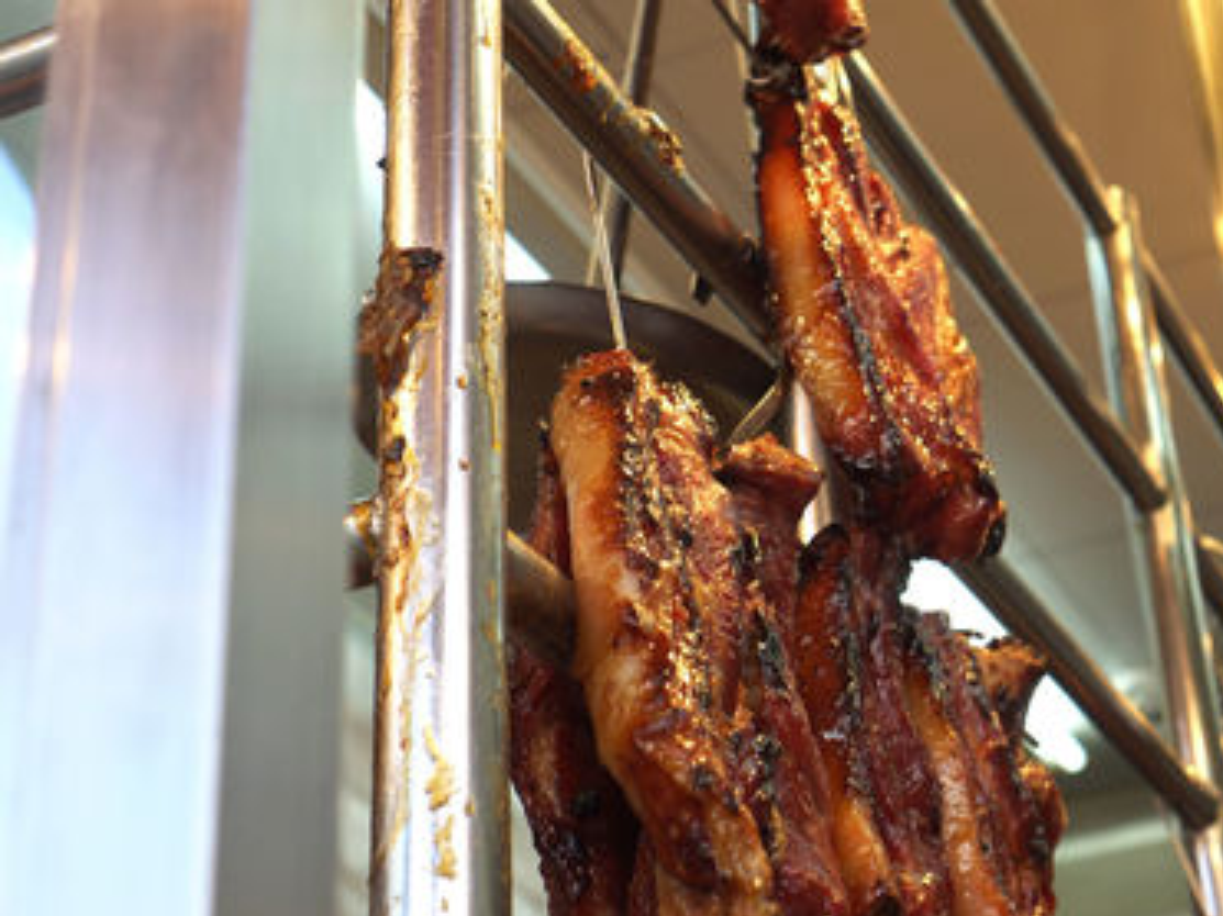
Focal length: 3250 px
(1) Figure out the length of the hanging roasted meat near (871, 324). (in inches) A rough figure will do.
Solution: Somewhere around 9 in.
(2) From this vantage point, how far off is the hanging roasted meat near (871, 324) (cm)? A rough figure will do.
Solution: Close to 135 cm.
